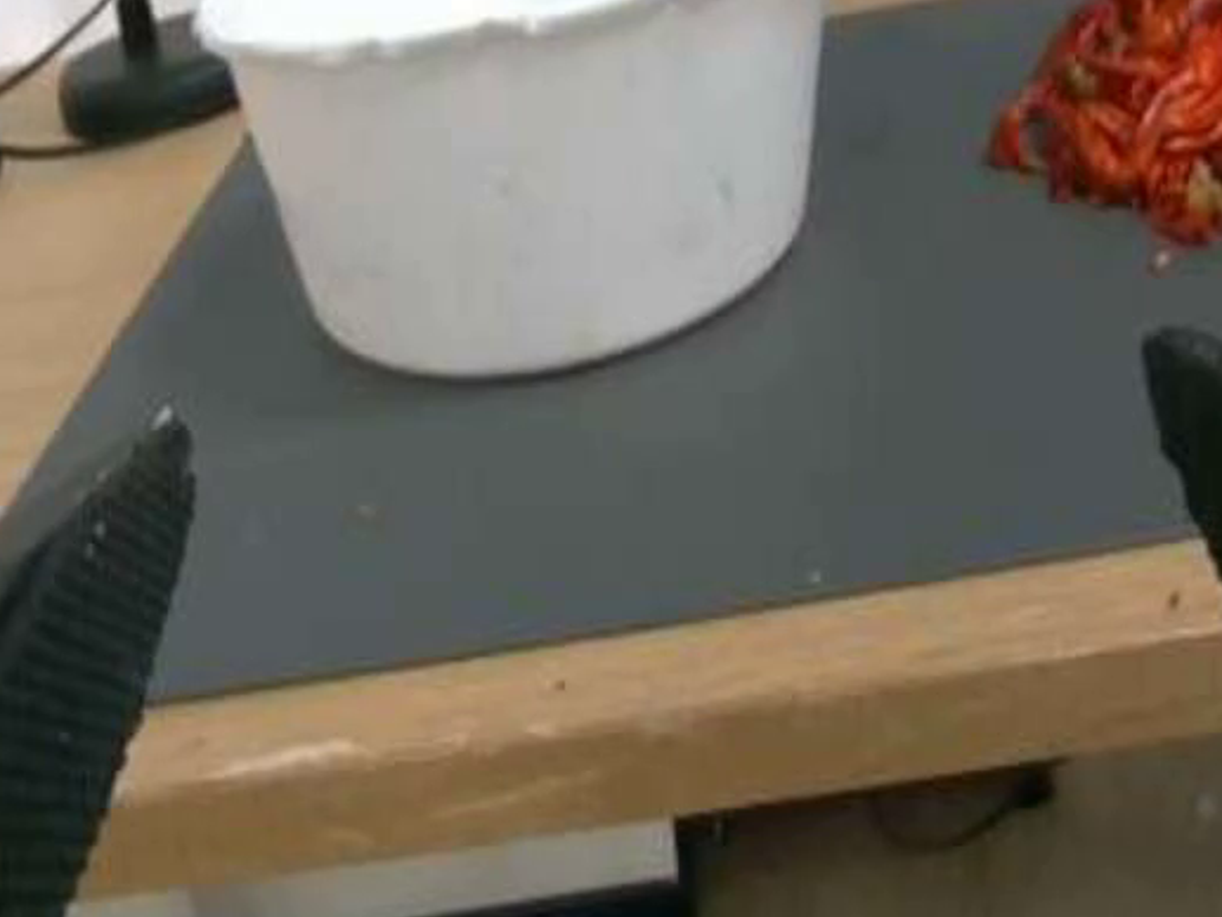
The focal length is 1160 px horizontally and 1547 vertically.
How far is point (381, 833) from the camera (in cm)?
24.8
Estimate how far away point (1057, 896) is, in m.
1.104
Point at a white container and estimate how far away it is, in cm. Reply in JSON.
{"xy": [530, 88], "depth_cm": 32.5}
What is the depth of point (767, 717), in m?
0.237
